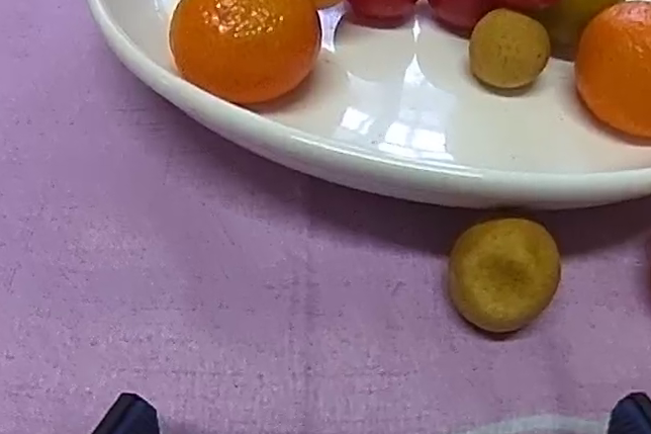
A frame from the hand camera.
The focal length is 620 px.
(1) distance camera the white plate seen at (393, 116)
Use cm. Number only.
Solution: 18
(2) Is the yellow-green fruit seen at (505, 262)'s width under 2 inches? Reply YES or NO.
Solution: YES
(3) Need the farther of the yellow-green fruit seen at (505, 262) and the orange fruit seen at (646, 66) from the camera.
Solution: orange fruit
